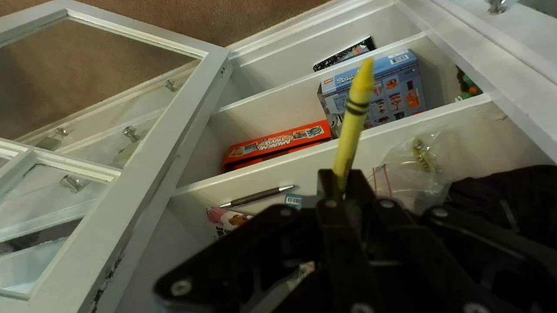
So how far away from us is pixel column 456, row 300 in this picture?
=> 72 mm, roughly.
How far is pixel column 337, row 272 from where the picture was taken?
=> 83 mm or so.
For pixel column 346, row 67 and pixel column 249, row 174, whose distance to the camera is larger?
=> My answer is pixel column 346, row 67.
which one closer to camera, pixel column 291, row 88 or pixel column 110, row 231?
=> Closer: pixel column 110, row 231
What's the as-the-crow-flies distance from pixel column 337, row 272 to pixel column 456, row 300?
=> approx 27 mm
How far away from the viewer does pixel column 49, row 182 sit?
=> It's about 494 mm away.
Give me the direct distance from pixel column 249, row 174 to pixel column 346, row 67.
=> 343 mm
